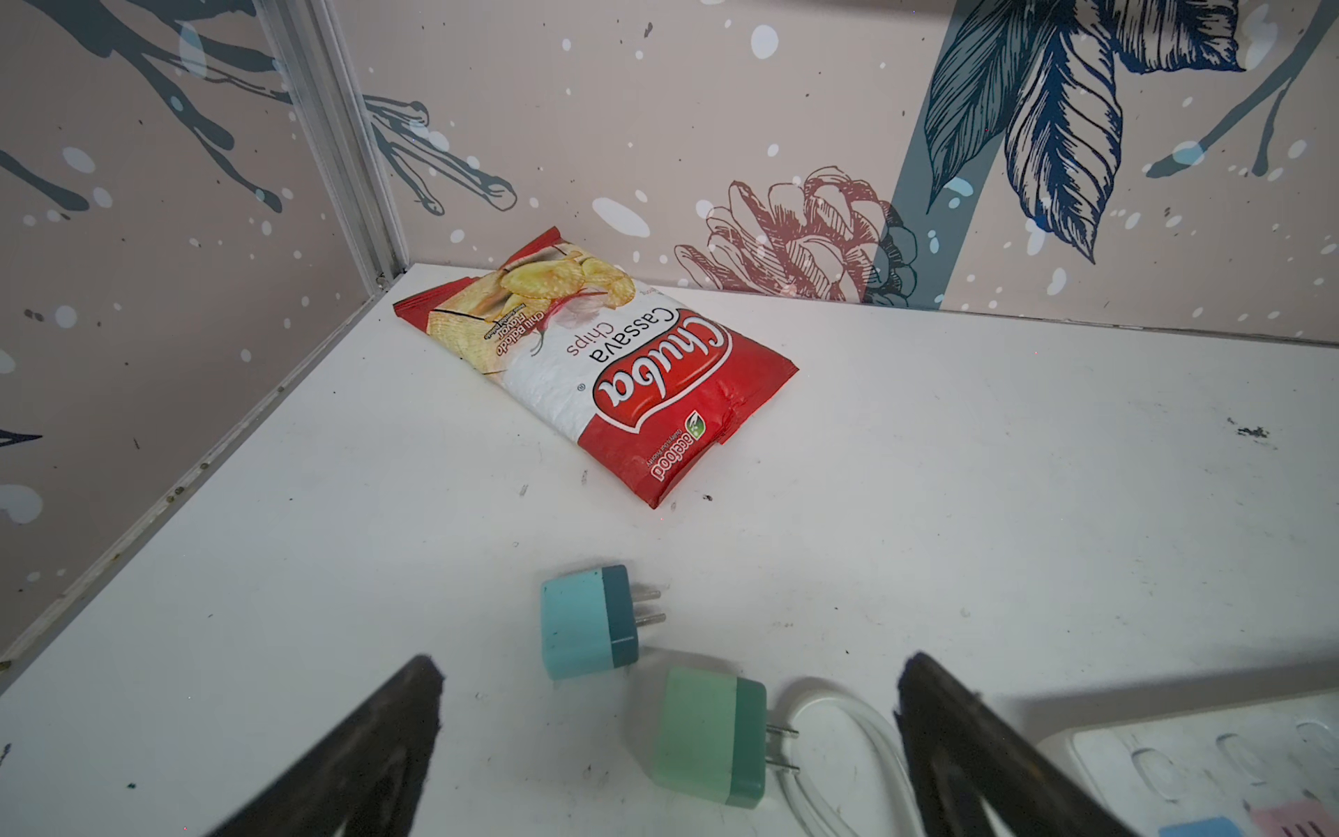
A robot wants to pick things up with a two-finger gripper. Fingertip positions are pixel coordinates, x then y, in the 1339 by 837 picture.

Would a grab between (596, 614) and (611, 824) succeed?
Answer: No

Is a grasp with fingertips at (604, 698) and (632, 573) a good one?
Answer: Yes

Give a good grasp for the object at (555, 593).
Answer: [[523, 644], [652, 617]]

